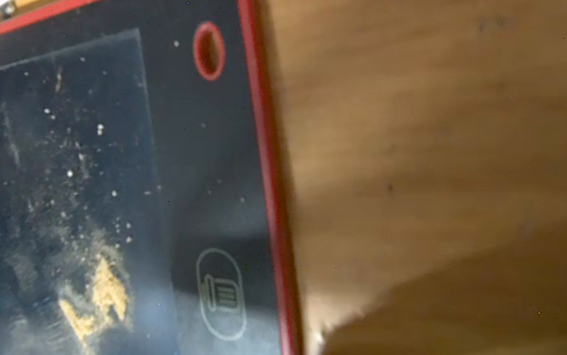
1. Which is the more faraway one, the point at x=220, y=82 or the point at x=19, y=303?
The point at x=19, y=303
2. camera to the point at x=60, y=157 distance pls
11.3 cm
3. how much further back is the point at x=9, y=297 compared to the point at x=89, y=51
3.0 cm
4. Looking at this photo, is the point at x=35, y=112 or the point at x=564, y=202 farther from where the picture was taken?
The point at x=35, y=112
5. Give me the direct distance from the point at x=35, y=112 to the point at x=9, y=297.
6.4 cm
